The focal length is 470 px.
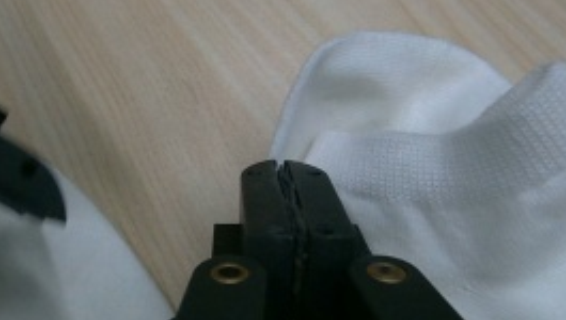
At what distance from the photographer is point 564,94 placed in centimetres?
9.3

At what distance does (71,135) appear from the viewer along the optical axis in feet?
0.406

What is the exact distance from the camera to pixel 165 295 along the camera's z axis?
10.8 centimetres

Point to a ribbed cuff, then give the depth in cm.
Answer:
[492, 161], 8.7 cm

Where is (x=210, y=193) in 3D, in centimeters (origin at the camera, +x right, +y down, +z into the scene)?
(-1.9, 0.9, 12.0)

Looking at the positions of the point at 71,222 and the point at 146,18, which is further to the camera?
the point at 146,18

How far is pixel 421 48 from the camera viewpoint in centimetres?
10.6

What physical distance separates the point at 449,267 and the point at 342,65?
4.7cm

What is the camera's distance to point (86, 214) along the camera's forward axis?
11.3cm

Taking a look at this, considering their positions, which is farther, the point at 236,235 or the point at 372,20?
the point at 372,20

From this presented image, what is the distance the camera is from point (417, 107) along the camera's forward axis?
10.9cm

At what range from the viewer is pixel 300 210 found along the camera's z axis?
7.7cm

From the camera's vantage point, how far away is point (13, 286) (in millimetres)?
104

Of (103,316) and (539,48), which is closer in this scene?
(103,316)

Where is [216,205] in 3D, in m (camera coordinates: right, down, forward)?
(-0.017, 0.012, 0.119)

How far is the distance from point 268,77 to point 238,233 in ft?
0.218

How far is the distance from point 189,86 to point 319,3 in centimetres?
5.0

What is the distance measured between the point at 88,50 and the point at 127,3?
0.021 m
